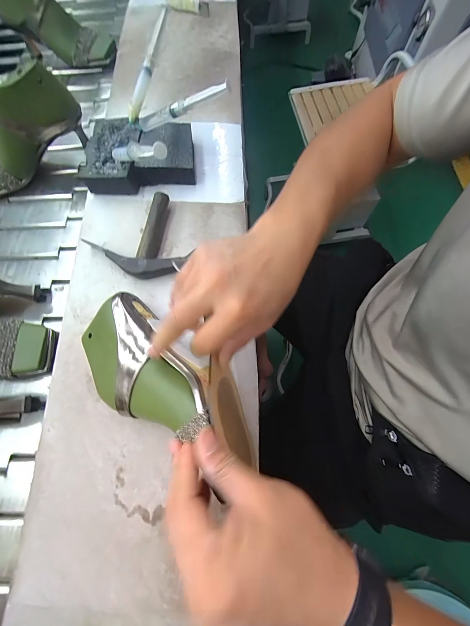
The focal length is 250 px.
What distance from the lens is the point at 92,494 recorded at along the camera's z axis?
0.889 ft

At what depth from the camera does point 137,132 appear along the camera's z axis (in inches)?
15.73

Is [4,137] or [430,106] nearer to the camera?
[430,106]

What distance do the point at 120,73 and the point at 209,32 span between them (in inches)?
8.18

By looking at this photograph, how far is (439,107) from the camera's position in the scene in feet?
0.789

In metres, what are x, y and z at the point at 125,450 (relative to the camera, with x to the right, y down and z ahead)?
(-0.121, 0.153, 0.282)

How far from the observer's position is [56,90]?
422 millimetres

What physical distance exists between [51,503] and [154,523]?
11.4cm

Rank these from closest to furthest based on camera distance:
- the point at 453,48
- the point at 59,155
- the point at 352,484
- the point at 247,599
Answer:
the point at 247,599 < the point at 453,48 < the point at 352,484 < the point at 59,155

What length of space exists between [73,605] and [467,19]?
65.70 inches

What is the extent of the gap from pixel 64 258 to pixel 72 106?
0.894ft

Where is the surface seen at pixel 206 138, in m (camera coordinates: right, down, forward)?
(-0.049, -0.297, 0.433)

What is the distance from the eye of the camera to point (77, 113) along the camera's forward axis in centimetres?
46.3

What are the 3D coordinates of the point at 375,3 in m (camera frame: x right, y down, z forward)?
(0.698, -1.540, 1.263)

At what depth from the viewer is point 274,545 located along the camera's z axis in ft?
0.490

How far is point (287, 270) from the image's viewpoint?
22.3cm

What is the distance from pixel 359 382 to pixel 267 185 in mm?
1090

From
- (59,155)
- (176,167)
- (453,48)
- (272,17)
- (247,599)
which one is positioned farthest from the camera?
(272,17)

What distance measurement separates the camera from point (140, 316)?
0.279 meters

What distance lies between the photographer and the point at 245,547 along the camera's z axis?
0.145 metres

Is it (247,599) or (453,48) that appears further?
(453,48)

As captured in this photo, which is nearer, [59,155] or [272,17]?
[59,155]

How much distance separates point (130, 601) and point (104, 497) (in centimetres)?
9.0
